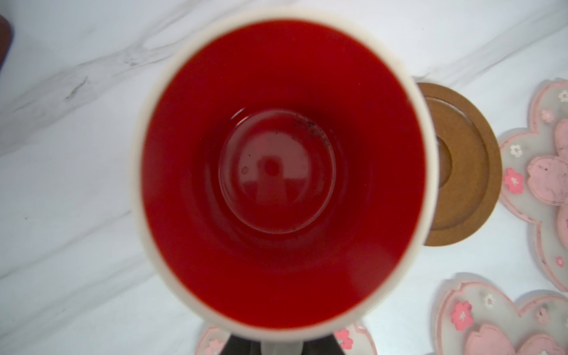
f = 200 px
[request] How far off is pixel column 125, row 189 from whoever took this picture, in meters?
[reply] 0.139 meters.
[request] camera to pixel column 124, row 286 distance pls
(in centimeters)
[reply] 13.2 centimeters.
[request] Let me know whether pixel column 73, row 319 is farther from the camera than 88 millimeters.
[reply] Yes.
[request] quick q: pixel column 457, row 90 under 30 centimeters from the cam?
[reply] Yes.
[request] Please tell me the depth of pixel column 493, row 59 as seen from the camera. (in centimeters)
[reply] 16.5 centimeters.
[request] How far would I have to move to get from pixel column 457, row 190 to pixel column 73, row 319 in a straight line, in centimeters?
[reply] 27.3 centimeters.
